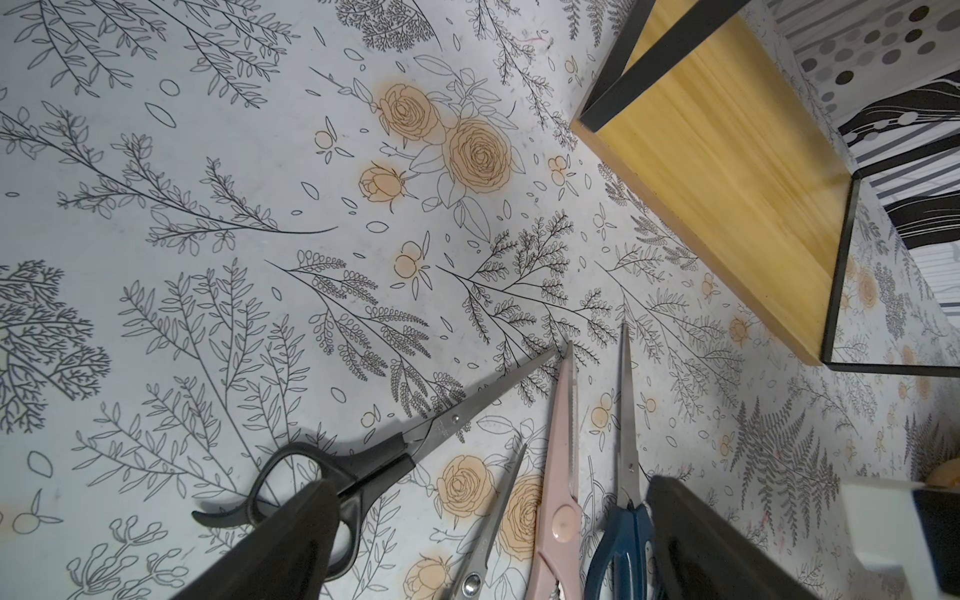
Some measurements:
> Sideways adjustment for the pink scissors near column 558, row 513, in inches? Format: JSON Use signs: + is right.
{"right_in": 1.5}
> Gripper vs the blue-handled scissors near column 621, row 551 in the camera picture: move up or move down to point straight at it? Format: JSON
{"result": "down"}
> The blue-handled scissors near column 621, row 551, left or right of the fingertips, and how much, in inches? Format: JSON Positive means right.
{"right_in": 2.9}
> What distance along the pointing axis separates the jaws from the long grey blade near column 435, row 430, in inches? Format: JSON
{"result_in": 2.1}
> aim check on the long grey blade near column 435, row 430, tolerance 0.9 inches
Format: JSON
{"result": false}
